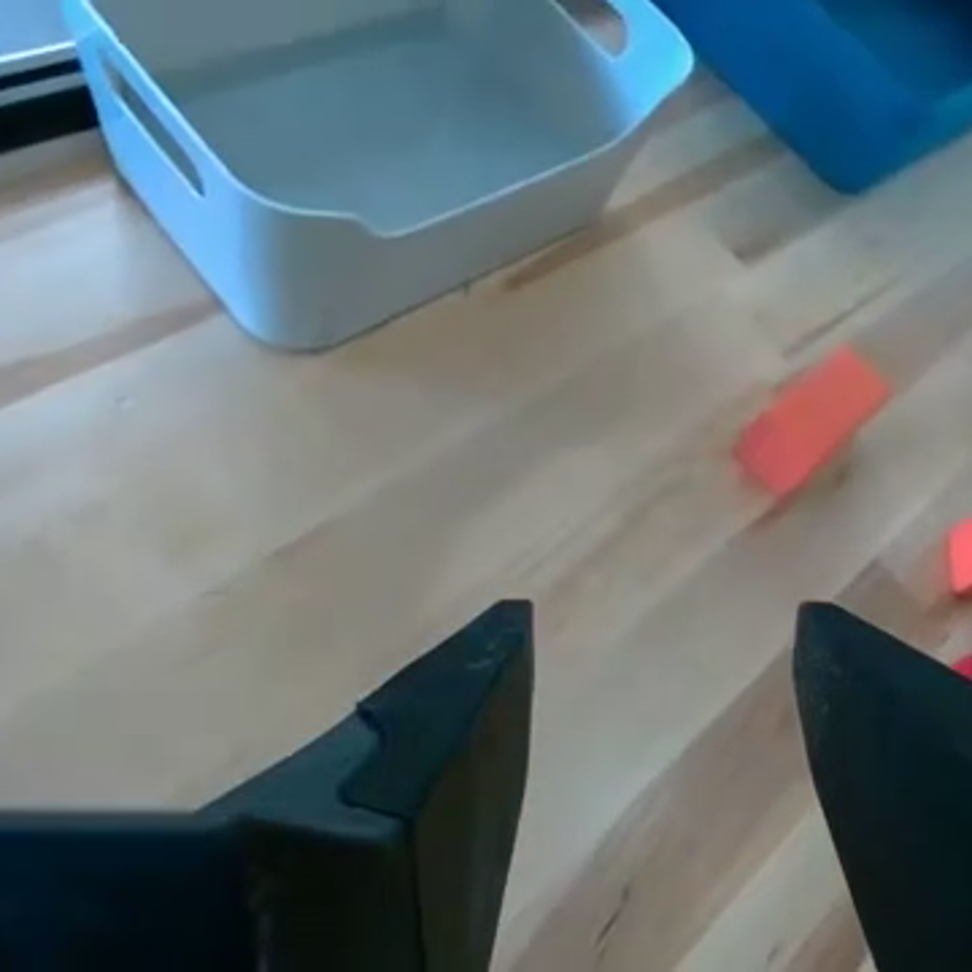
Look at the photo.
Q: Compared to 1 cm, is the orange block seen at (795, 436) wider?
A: yes
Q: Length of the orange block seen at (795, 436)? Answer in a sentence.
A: My estimate is 7 cm.
